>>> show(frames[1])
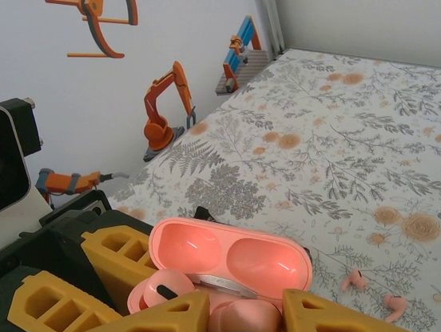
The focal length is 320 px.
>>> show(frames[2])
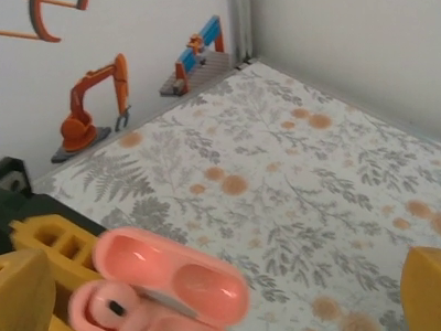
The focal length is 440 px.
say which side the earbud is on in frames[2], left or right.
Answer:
Left
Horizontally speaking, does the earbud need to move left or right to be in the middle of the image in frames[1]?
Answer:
Left
